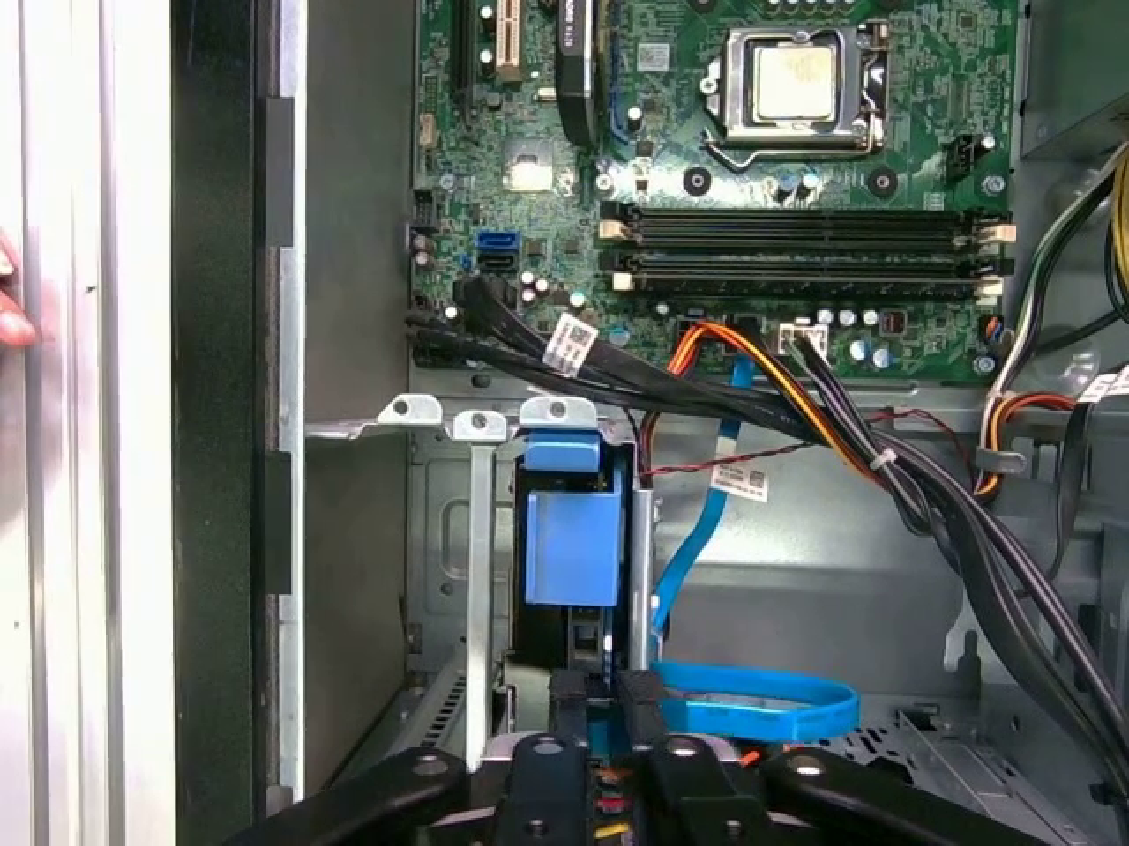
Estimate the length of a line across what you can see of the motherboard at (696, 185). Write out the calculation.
Actual size ≈ 24.6 cm
Edges: (414, 181), (1008, 191)
Size in the image = √((1008 − 414)² + (191 − 181)²) = 594 px
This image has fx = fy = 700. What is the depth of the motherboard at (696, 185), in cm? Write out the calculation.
Depth = focal length × actual size ÷ size in the image = 700 × 24.6 ÷ 594 = 29.0 cm
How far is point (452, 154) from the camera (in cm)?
29.8
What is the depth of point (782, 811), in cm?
11.1
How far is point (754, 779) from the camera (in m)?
0.110
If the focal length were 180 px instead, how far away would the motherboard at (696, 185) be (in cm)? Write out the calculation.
Depth = focal length × actual size ÷ size in the image = 180 × 24.6 ÷ 594 = 7.5 cm
